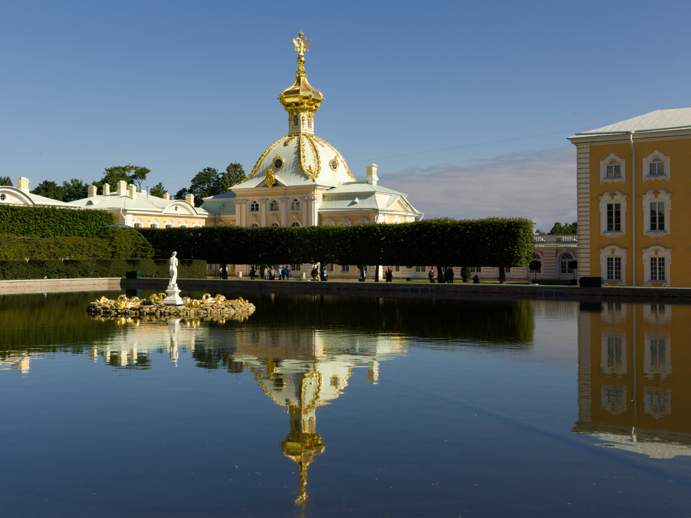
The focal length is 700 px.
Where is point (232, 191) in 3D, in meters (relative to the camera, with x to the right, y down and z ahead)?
(-12.28, -7.36, 76.77)

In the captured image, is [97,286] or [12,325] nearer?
[12,325]

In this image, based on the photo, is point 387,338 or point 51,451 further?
point 387,338

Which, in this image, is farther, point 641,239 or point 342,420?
point 641,239

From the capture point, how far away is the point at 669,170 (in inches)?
1552

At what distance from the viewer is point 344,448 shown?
7.15m

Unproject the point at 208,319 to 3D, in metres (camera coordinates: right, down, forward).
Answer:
(-4.27, 1.88, 21.98)

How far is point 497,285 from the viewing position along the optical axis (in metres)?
36.8

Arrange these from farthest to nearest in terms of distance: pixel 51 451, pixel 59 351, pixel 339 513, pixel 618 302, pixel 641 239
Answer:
pixel 641 239 → pixel 618 302 → pixel 59 351 → pixel 51 451 → pixel 339 513

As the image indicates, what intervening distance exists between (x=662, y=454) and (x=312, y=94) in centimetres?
7092

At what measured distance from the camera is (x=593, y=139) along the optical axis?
40899mm

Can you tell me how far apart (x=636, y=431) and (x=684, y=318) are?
16.1 m

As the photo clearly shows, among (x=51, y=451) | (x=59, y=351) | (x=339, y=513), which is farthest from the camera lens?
(x=59, y=351)

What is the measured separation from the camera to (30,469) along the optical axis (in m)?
6.51

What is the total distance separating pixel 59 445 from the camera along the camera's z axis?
7.29 m

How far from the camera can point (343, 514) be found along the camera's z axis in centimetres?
544

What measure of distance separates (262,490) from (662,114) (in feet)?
140

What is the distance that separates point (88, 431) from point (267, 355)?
6.02 meters

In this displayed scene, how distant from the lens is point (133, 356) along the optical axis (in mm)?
13695

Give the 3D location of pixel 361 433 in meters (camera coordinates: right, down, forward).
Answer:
(0.17, 1.92, 7.74)

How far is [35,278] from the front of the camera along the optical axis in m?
43.5

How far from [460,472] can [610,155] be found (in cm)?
3797

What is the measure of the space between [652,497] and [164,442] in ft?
15.5
